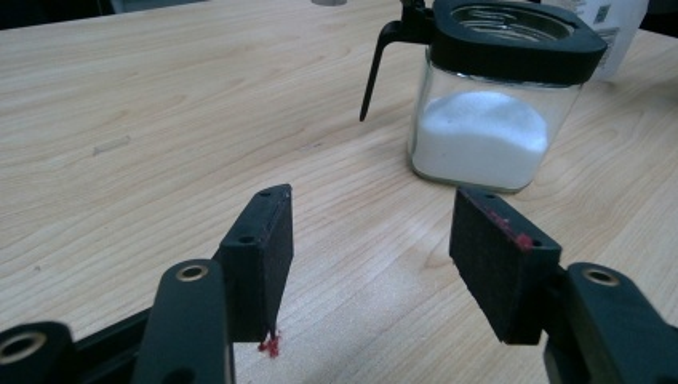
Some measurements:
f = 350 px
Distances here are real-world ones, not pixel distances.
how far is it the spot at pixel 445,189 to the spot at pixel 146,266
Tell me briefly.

Roughly 0.158 m.

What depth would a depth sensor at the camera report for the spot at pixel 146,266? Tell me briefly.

About 0.155 m from the camera.

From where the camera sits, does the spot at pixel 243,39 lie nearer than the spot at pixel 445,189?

no

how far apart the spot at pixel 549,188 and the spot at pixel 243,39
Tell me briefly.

Best guess: 0.314 m.

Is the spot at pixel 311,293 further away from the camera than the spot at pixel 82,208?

no

